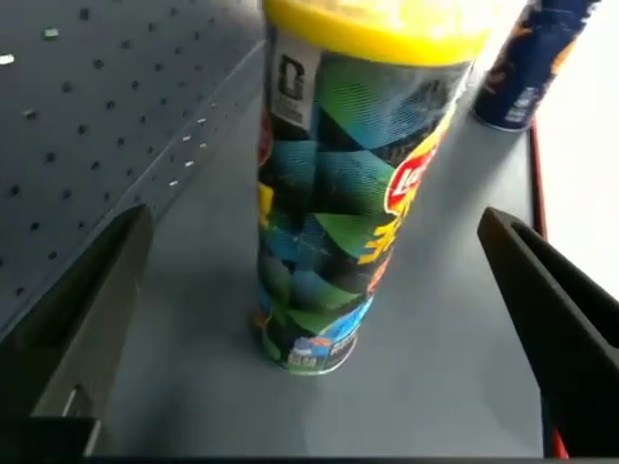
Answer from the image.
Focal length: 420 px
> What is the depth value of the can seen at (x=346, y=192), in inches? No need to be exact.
6 inches
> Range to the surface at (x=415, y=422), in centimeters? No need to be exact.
24 centimeters
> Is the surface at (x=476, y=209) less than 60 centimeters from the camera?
yes
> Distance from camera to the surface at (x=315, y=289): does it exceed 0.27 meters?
no
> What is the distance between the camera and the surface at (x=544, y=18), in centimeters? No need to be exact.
38 centimeters
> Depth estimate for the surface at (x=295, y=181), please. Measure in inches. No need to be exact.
6 inches
